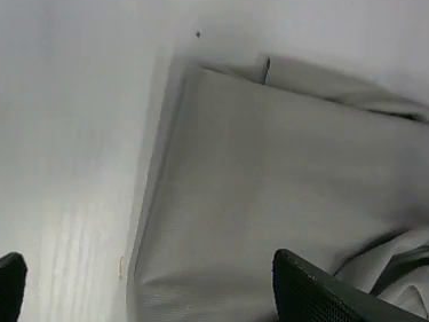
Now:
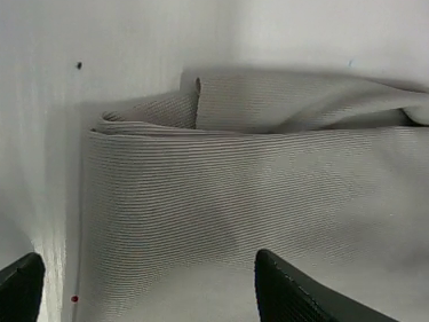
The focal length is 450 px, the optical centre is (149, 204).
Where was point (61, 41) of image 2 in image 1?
[190, 17]
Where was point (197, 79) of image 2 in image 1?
[267, 59]
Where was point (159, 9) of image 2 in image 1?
[251, 11]
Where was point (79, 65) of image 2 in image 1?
[198, 34]
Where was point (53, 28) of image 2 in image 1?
[187, 7]
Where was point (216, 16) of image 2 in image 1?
[286, 23]
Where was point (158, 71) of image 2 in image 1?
[244, 50]
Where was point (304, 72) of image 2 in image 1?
[342, 76]
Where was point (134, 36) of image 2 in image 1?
[233, 23]
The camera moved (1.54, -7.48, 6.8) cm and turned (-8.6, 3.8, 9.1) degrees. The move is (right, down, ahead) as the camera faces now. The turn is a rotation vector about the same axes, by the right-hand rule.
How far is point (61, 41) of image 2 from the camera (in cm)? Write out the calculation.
Same point in image 1: (190, 17)
Lens distortion: small
Corrected for the turn = (190, 17) rotated by (8.6, -3.8, -9.1) degrees = (124, -70)
Parallax in y = -70 - 41 = -111 px
Pixels from centre = -70 - 204 = -274 px
Depth = (focal length * move down - pixels from centre * move ahead) / parallax = (450 * (-7.48) - (-274) * 6.8) / (-111) = (-3366 - (-1863.2)) / (-111) = -1502.8 / (-111) = 13.5 cm
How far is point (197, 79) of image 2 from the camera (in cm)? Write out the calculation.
Same point in image 1: (267, 59)
Lens distortion: small
Corrected for the turn = (267, 59) rotated by (8.6, -3.8, -9.1) degrees = (211, -33)
Parallax in y = -33 - 79 = -112 px
Pixels from centre = -33 - 204 = -237 px
Depth = (focal length * move down - pixels from centre * move ahead) / parallax = (450 * (-7.48) - (-237) * 6.8) / (-112) = (-3366 - (-1611.6)) / (-112) = -1754.4 / (-112) = 15.7 cm
